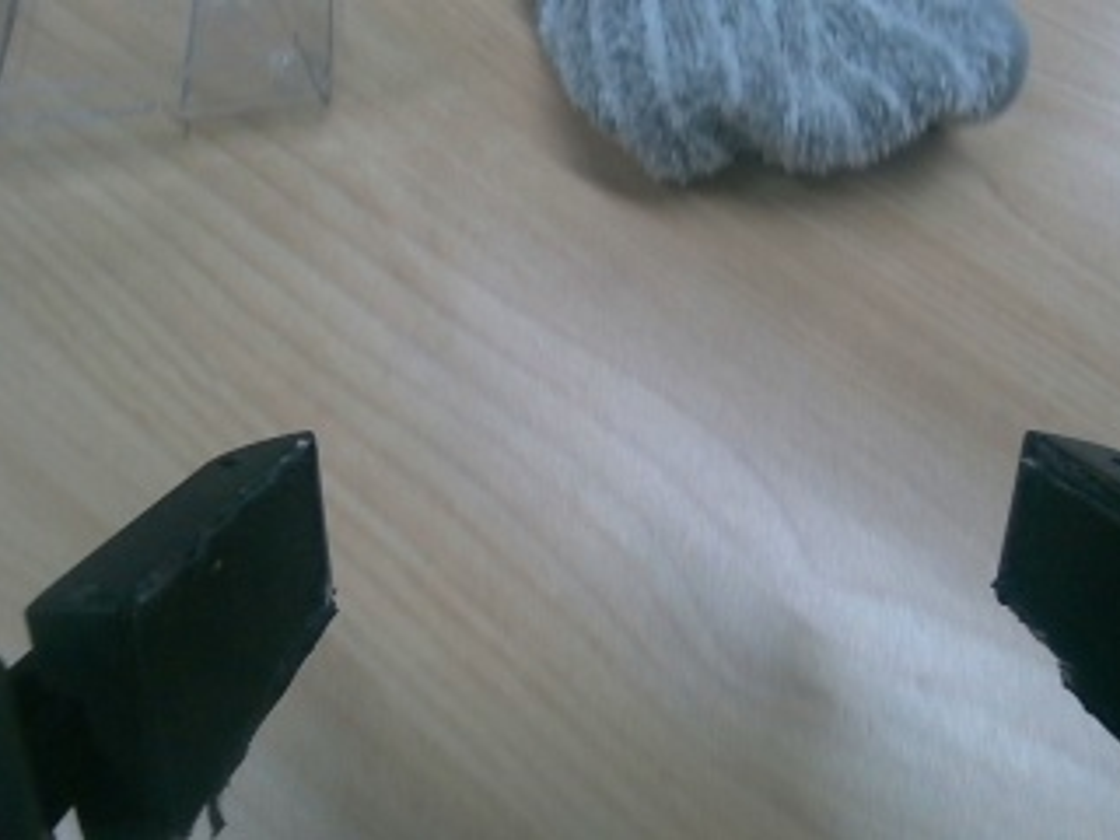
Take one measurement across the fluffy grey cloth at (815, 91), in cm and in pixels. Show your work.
True size ≈ 10.1 cm
Opposite edges: (568, 91), (1013, 91)
Size in the image = 1013 - 568 = 445 px
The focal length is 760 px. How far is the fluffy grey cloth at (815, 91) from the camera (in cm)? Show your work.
Depth = focal length · true size / size in the image = 760 · 10.1 / 445 = 17.2 cm
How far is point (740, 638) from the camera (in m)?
0.15
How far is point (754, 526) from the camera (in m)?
0.16
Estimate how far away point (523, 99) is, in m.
0.21
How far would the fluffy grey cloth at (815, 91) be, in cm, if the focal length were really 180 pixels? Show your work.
Depth = focal length · true size / size in the image = 180 · 10.1 / 445 = 4.1 cm
